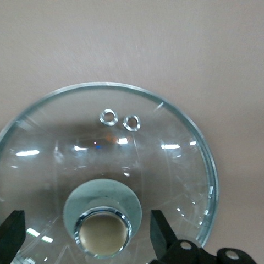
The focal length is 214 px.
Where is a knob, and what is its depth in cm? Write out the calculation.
Location: (101, 235)
Endpoints: (75, 242), (130, 188)
Size in pixels = sqrt((130 - 75)**2 + (242 - 188)**2) = 77 px
Actual size ~ 6.3 cm
Depth = focal length * actual size / size in pixels = 214 * 6.3 / 77 = 17.5 cm
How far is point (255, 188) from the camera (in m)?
0.228
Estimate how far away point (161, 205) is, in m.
0.229
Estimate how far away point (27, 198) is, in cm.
22.5
